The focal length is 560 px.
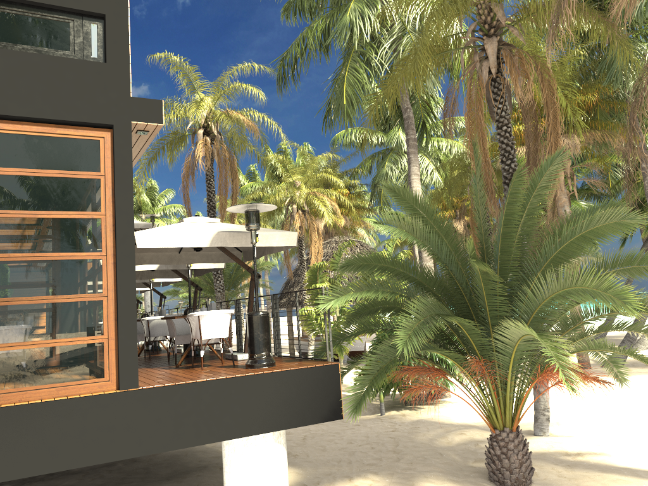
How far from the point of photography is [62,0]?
6.29 m

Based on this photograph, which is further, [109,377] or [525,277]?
[525,277]

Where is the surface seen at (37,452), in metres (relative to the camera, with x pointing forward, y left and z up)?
(5.52, 2.82, -2.16)

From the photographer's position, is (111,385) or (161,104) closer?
(111,385)

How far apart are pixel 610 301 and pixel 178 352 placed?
28.3 ft

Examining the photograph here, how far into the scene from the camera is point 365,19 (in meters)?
14.2

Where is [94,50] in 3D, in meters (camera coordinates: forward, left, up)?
(6.46, 2.64, 2.09)

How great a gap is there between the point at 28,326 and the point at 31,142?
6.41 ft

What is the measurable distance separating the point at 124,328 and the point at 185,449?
220 inches

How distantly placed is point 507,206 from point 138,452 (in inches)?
206

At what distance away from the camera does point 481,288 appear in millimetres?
7369

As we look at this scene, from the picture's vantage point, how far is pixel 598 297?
615cm

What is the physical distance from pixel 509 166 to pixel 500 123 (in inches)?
32.7

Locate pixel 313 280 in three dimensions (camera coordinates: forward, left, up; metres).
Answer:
(17.23, 0.32, -1.47)

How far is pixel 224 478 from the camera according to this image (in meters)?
6.90

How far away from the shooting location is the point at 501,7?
10183mm

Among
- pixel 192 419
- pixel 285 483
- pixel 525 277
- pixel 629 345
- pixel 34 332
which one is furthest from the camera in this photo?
pixel 629 345

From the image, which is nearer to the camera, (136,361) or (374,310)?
(136,361)

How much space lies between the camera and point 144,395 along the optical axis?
6.07 m

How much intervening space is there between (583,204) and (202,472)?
89.1ft

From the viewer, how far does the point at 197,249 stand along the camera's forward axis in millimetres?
8866

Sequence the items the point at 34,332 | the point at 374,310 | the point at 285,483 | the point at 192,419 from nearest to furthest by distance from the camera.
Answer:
the point at 34,332 < the point at 192,419 < the point at 285,483 < the point at 374,310

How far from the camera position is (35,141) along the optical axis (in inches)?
237
